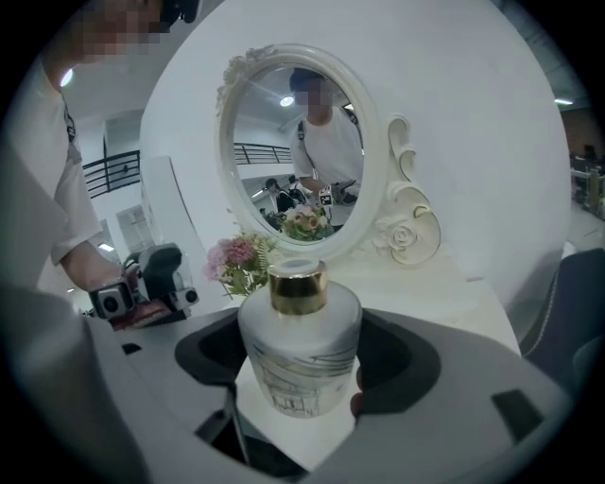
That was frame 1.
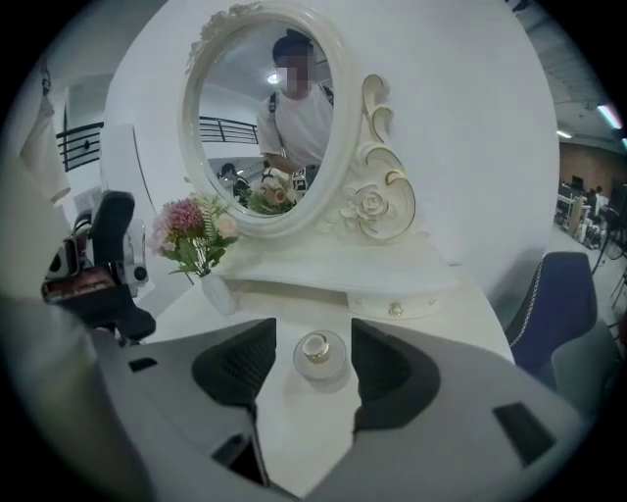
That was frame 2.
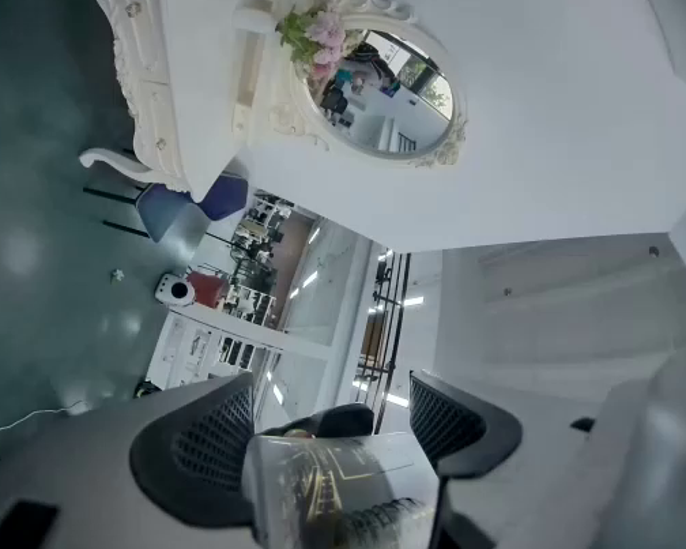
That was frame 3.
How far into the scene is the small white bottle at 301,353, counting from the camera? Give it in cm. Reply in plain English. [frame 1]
The camera sees the small white bottle at 301,353 at a depth of 5.4 centimetres.

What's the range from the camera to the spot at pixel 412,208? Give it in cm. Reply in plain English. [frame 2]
Looking through the camera, the spot at pixel 412,208 is about 23.4 centimetres away.

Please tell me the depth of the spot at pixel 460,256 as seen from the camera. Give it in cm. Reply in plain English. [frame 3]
The depth of the spot at pixel 460,256 is 448.7 centimetres.

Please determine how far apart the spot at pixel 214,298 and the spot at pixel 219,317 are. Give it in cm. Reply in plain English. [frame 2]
Between the spot at pixel 214,298 and the spot at pixel 219,317, the distance is 7.0 centimetres.

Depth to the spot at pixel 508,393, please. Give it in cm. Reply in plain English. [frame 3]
From the look of it, the spot at pixel 508,393 is 298.6 centimetres from the camera.

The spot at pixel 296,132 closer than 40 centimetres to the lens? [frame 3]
Nope

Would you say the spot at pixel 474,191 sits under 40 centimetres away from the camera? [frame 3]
Nope

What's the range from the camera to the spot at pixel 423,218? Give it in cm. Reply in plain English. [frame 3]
The z-distance from the camera to the spot at pixel 423,218 is 112.6 centimetres.

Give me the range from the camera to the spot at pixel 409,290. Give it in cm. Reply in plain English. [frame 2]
Along the camera's viewing axis, the spot at pixel 409,290 is 17.9 centimetres out.

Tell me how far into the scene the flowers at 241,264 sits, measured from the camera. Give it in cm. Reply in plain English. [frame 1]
The flowers at 241,264 appear at a camera distance of 29.3 centimetres.

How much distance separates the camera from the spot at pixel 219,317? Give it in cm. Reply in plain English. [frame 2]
Relative to the camera, the spot at pixel 219,317 sits at a depth of 34.6 centimetres.

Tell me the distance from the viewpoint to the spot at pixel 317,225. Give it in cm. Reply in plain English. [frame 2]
The range from the camera to the spot at pixel 317,225 is 32.2 centimetres.

